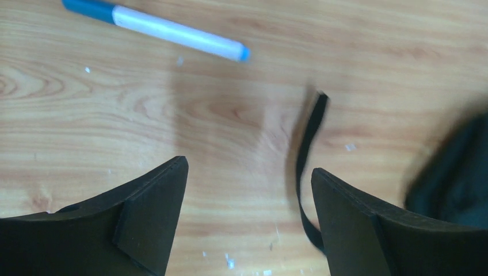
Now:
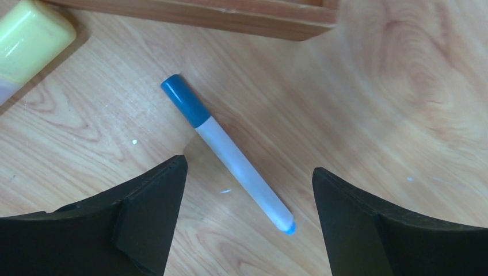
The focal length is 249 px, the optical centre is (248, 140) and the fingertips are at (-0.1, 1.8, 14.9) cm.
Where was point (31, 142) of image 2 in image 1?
[23, 121]
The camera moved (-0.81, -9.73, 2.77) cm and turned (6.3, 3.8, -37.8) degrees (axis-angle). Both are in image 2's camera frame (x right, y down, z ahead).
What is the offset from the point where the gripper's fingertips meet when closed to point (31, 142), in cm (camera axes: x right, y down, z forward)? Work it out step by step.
Same point in image 1: (23, 121)
Lens distortion: small
Without the rotation = (23, 121) rotated by (-6.3, -3.8, 37.8) degrees = (54, 4)
Disparity in y = 4 - 142 = -138 px
Pixels from centre = 4 - 140 = -136 px
Depth = (focal length × move down - pixels from centre × move ahead) / disparity = (249 × (-9.73) - (-136) × 2.77) / (-138) = (-2422.77 - (-376.72)) / (-138) = -2046.05 / (-138) = 14.8 cm
Right of the camera ≈ -13.1 cm
Down from the camera ≈ 0.1 cm
Offset = (right, down, depth) - fingertips = (-13.1, 0.1, 14.8) - (-0.1, 1.8, 14.9) = (-13.0, -1.7, -0.1) cm
Between the fingers? no
